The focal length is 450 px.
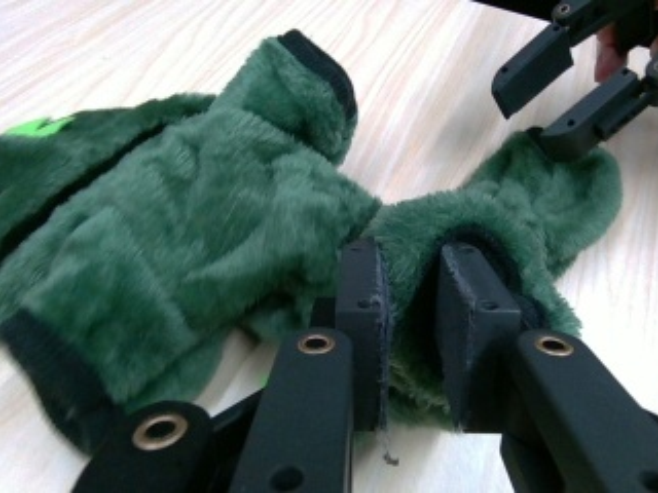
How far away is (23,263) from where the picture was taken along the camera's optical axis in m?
0.163

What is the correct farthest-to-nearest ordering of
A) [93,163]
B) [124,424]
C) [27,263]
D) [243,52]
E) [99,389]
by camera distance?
1. [243,52]
2. [93,163]
3. [27,263]
4. [99,389]
5. [124,424]

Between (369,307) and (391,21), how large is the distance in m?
0.316

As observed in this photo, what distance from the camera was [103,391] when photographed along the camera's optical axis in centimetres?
13.9

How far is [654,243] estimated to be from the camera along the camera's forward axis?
0.209m

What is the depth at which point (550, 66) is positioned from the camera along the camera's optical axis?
0.653 feet

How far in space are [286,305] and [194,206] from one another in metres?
0.048

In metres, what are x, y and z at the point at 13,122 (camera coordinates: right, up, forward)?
(-0.171, 0.068, 0.257)

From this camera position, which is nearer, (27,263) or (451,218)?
(451,218)

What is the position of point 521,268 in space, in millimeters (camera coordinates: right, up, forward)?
(45, -5, 102)

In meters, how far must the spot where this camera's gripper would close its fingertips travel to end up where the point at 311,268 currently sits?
0.043

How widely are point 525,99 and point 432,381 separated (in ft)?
0.516

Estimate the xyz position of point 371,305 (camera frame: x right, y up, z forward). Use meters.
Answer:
(0.007, -0.010, 0.078)

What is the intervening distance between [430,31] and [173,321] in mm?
286

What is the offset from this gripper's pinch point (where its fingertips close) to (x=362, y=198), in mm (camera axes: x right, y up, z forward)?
(-7, 26, 55)

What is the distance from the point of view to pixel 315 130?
183mm

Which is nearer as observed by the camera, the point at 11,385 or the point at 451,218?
the point at 451,218

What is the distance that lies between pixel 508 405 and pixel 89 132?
7.73 inches

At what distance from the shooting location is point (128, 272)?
0.483 feet

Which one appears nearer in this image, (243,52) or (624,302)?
(624,302)

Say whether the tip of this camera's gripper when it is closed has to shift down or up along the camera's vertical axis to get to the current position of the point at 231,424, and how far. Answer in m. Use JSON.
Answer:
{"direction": "down", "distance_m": 0.019}

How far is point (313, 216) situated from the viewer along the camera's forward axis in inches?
5.91

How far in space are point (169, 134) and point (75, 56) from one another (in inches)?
6.82

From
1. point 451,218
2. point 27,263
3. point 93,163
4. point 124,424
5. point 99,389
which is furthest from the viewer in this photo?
point 93,163

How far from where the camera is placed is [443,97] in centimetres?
27.8

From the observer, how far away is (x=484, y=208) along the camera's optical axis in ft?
0.327

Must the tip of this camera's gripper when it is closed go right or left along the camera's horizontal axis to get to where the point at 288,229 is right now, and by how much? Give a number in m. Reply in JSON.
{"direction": "left", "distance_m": 0.033}
